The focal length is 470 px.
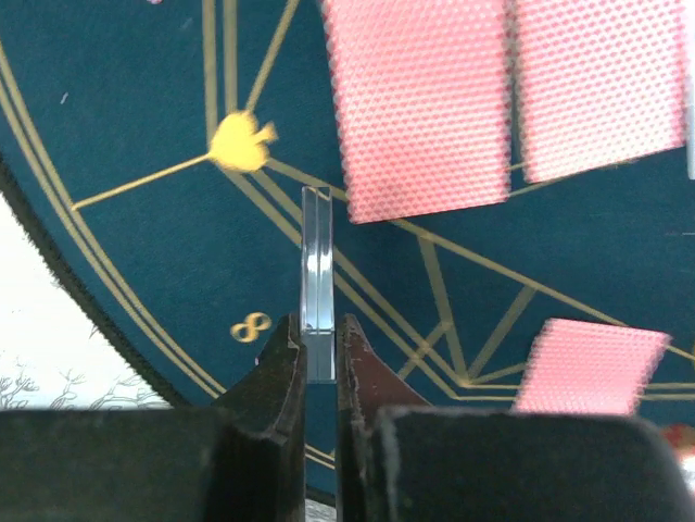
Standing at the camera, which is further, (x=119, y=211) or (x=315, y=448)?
(x=315, y=448)

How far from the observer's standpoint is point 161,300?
19.8cm

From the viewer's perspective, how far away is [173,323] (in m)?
0.203

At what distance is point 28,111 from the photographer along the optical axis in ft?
0.538

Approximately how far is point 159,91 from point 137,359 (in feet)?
0.383

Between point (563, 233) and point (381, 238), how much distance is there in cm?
8.0

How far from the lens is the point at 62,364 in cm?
20.7

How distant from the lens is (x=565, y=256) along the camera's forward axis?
21.3cm

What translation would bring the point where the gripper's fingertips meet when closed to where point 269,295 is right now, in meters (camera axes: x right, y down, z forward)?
(-0.026, -0.005, 0.054)

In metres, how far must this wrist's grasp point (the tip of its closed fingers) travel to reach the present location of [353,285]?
0.059

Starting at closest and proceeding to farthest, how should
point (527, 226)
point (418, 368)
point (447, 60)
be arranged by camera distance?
point (447, 60) < point (527, 226) < point (418, 368)

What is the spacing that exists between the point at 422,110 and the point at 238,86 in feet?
0.229

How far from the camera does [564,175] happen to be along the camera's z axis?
7.82 inches

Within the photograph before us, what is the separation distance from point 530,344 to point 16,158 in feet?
0.767

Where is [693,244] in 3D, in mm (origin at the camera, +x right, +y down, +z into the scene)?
(157, -8, 219)

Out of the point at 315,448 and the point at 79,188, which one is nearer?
the point at 79,188

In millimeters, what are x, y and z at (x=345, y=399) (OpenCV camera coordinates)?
(0, 25, 83)

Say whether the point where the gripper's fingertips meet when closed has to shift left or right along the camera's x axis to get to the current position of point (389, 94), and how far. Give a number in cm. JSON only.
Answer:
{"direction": "right", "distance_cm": 2.4}

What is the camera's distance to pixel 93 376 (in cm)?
21.1

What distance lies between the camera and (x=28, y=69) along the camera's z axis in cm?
15.9

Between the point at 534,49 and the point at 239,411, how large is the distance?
6.71 inches

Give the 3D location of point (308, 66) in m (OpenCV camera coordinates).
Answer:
(-0.014, -0.071, 0.171)

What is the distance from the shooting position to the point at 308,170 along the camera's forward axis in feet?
0.607

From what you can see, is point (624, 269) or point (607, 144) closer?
point (607, 144)

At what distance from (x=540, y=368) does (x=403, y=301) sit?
8.1 centimetres

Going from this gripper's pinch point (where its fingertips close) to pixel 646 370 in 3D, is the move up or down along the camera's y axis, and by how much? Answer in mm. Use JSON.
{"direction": "down", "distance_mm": 36}

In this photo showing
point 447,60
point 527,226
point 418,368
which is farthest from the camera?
point 418,368
